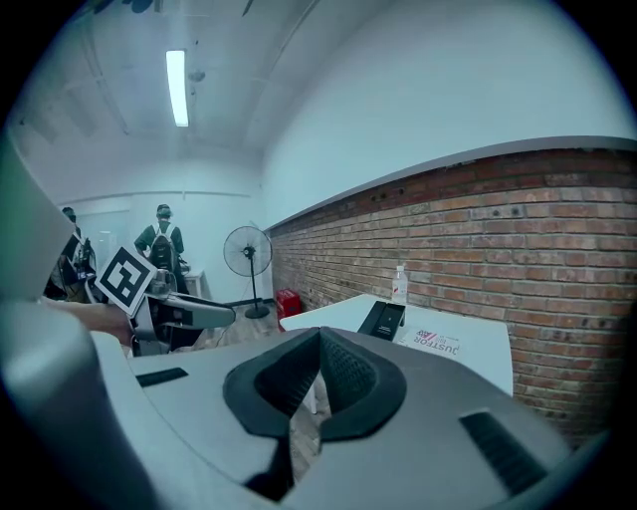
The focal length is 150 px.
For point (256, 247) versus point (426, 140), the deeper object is point (256, 247).
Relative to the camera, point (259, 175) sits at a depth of 282 centimeters.
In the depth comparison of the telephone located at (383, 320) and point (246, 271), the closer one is the telephone located at (383, 320).
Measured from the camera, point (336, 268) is 127 centimeters away.
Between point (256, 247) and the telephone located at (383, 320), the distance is 240 centimeters.
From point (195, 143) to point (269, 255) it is 277 centimeters.
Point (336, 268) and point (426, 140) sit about 105 centimeters from each other.
